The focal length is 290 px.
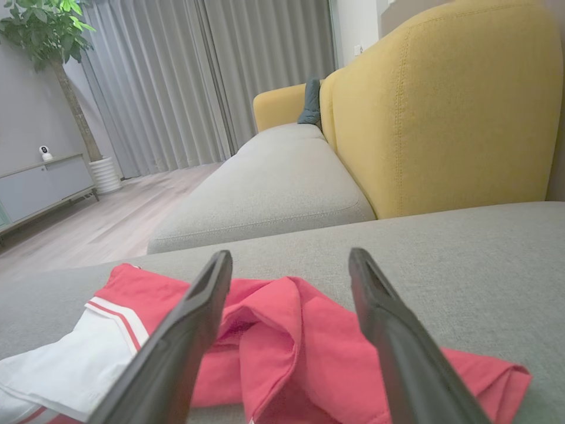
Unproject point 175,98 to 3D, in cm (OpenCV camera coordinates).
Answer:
(-132.8, -140.4, 371.0)

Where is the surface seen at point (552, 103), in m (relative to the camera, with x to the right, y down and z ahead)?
(0.461, -0.186, 0.485)

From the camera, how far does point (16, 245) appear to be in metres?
2.088

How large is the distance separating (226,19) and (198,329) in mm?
4039

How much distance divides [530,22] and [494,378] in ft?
1.857

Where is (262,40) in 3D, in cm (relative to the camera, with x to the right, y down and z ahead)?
(-23.1, -195.6, 345.7)

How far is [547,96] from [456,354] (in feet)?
1.743

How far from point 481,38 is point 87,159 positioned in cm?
382.6

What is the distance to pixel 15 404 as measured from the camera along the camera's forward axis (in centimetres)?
19.4

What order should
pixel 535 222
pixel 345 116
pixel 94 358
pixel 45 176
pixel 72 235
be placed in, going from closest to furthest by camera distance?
pixel 94 358, pixel 535 222, pixel 345 116, pixel 72 235, pixel 45 176

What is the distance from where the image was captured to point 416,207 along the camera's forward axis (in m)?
0.569

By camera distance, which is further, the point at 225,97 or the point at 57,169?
the point at 225,97

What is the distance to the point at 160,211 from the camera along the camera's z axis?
85.84 inches

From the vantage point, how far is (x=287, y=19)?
337.1cm

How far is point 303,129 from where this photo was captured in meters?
2.085

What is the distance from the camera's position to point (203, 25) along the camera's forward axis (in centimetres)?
343.5

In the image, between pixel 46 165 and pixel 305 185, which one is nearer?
pixel 305 185

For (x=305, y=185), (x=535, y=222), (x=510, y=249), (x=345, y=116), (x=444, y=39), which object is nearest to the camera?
(x=510, y=249)

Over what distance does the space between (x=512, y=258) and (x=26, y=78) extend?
395.1cm

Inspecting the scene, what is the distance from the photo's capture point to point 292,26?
3.395 meters

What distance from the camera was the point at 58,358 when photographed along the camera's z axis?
236mm

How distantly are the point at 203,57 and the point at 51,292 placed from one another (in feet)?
12.097
